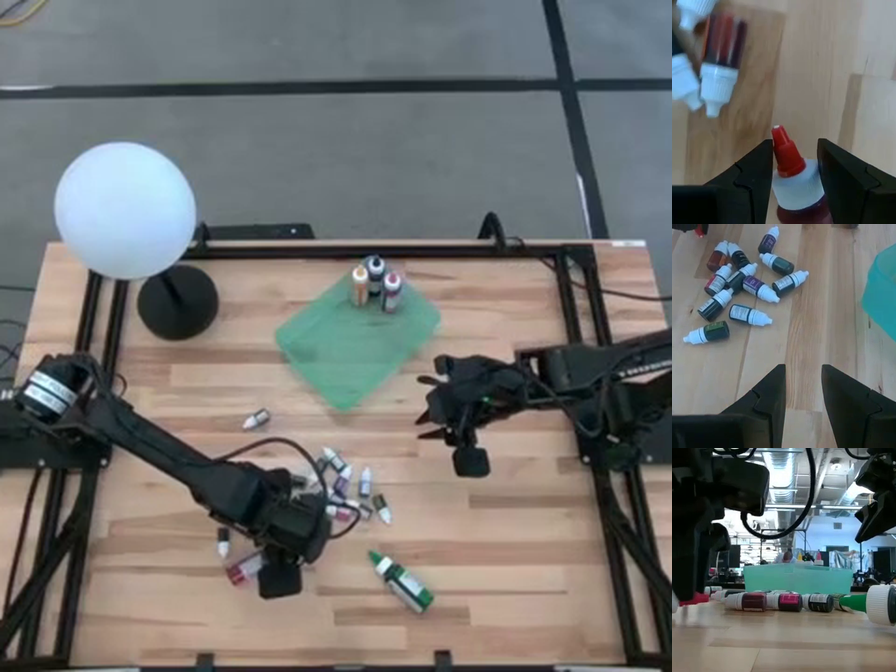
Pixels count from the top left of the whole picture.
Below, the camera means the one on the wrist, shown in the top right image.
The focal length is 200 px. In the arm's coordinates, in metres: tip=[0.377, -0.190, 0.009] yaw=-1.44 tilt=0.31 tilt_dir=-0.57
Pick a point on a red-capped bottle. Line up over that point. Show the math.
Red-capped bottle: pixel (789, 171)
Going straight down, the gripper lands at: (796, 148)
Error right in the picture ≈ -0.006 m
Error up in the picture ≈ -0.009 m
Picture right, in the arm's axes = (cos(yaw), sin(yaw)) = (cos(-1.44), sin(-1.44)) = (0.130, -0.991)
Picture up, in the arm's axes = (-sin(yaw), cos(yaw)) = (0.991, 0.130)
Move = error right * picture right + error up * picture up = -0.006 * (0.130, -0.991) + (-0.009) * (0.991, 0.130) = (-0.010, 0.005) m
Goal = tip + move = (0.377, -0.190) + (-0.010, 0.005) = (0.367, -0.185) m
Length of the move = sqrt((-0.010)^2 + 0.005^2) = 0.011 m
Lined up before moving (within 0.02 m)? 0.011 < 0.02, so yes
